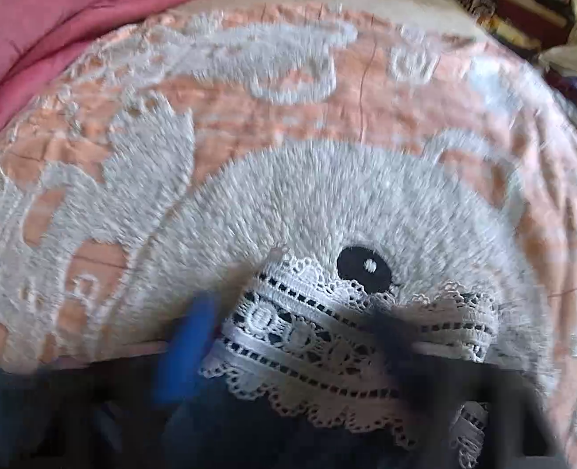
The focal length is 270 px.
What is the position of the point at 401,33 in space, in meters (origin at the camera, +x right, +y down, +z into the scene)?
(0.164, -0.290, 0.289)

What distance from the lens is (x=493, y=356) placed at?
10.2 centimetres

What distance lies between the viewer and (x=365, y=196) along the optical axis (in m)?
0.156

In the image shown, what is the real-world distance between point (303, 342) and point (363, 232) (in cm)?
7.0

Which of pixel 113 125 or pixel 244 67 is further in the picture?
pixel 244 67

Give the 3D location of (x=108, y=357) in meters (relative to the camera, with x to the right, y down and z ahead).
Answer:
(-0.095, 0.065, 0.110)

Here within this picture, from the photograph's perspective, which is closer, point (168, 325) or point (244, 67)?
point (168, 325)

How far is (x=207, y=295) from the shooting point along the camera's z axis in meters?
0.128

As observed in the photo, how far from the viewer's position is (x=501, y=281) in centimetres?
12.6

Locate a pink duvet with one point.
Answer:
[48,24]

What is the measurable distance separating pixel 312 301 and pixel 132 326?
9.3 centimetres

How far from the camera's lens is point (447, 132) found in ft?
0.607

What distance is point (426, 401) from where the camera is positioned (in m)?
0.059

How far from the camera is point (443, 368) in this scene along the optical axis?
0.214 ft

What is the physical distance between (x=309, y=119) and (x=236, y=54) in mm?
139

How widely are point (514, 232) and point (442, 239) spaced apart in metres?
0.068

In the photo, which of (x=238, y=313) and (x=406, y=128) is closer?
(x=238, y=313)

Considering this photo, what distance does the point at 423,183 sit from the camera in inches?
6.34
